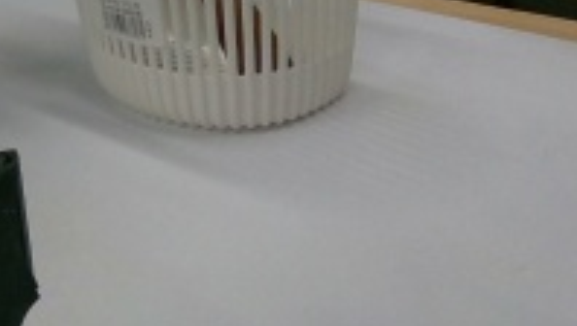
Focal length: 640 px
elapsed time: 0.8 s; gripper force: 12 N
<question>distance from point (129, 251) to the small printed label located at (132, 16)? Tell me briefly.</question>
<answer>Straight line: 0.109 metres.</answer>
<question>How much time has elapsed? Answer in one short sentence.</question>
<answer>The elapsed time is 0.8 s.</answer>
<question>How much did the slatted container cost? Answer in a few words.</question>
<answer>Can't tell from the photo.</answer>
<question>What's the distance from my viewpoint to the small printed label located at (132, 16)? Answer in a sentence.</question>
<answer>It's roughly 0.280 metres from the lens.</answer>
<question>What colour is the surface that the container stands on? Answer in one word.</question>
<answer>White</answer>
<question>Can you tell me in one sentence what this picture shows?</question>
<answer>A white, slatted plastic container with something brownish inside stands on a pale tabletop, with a dark object at the left edge.</answer>
